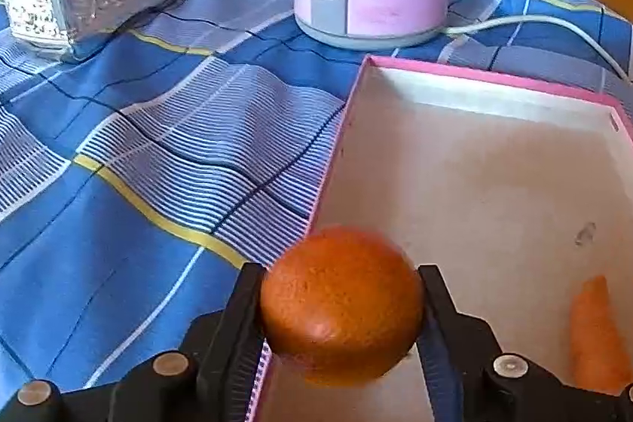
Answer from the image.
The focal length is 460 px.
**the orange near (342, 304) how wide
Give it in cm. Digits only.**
3.5

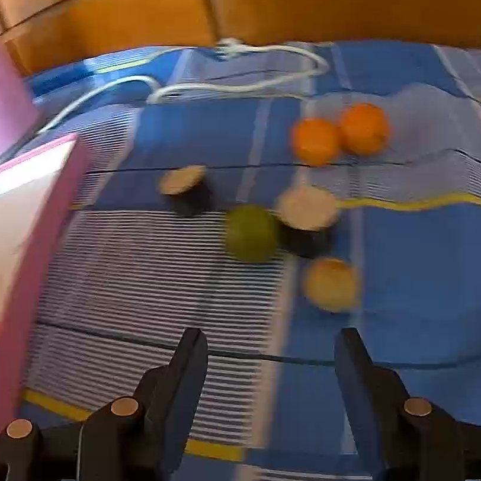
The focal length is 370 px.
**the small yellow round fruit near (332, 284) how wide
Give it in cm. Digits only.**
2.8

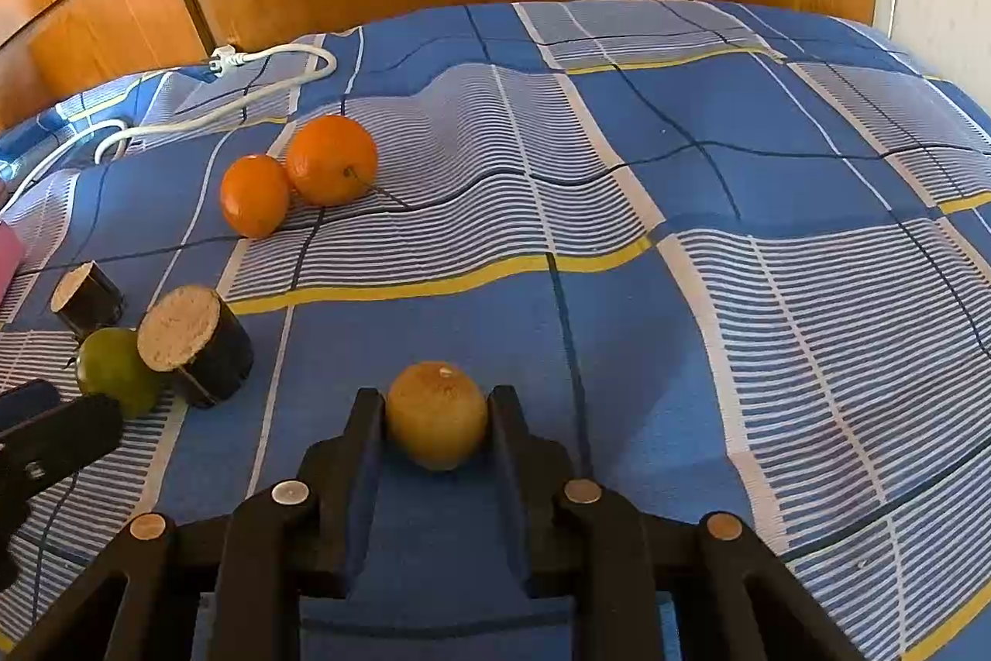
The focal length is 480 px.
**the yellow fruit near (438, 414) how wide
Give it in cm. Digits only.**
2.7

